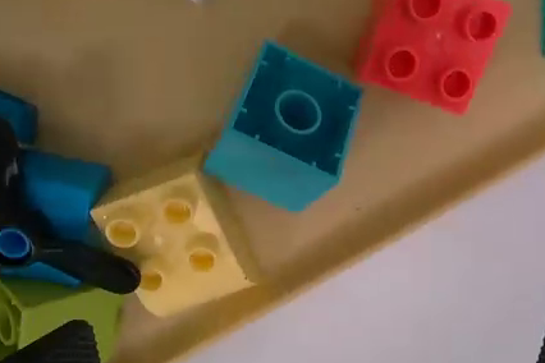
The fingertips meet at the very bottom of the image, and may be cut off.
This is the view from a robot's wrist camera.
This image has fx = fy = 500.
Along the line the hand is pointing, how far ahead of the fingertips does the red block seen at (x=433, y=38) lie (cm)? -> 6.4 centimeters
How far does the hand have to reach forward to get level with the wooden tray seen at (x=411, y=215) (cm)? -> 7.1 centimeters
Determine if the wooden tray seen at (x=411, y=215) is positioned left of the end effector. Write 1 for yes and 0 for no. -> 0
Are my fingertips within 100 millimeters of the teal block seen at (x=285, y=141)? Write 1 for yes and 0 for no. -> 1
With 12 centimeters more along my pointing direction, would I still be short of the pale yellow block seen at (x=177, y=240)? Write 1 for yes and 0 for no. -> 0
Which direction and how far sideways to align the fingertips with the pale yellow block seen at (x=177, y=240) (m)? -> 0.041 meters to the left
